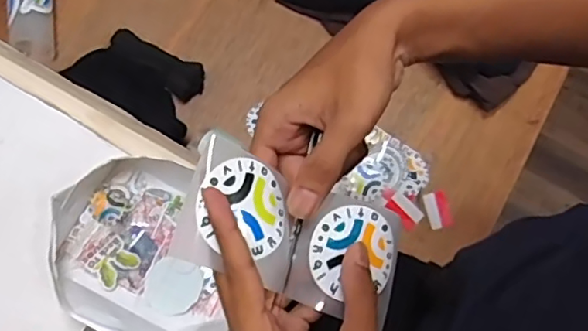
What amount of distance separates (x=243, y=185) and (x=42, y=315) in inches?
12.98

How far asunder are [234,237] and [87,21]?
585 mm

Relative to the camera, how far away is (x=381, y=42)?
0.352 m

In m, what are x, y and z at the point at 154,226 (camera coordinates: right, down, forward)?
(-0.135, 0.059, 0.564)

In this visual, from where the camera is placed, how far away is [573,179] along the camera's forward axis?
1.564 metres

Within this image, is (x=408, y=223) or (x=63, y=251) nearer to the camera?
(x=63, y=251)

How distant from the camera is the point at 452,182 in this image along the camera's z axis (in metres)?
0.754

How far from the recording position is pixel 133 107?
0.737m

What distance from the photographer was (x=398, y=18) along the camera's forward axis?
0.360m

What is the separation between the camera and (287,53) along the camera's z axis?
793 mm

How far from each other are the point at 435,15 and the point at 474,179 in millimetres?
426

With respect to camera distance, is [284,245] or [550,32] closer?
[284,245]

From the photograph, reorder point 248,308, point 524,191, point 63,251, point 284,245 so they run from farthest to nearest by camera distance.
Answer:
point 524,191 → point 63,251 → point 284,245 → point 248,308

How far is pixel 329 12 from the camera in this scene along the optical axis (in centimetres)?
80.0

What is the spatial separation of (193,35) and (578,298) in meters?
0.586

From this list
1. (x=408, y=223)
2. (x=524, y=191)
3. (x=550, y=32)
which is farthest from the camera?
(x=524, y=191)

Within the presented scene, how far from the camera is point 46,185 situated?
576 mm

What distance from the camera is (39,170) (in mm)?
579

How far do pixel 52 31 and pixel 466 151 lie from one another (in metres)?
0.566

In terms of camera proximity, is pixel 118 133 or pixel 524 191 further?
pixel 524 191

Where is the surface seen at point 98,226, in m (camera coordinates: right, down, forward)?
(-0.187, 0.059, 0.561)

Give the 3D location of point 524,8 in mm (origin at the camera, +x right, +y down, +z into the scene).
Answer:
(150, -102, 379)

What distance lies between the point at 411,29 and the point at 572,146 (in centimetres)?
138.5
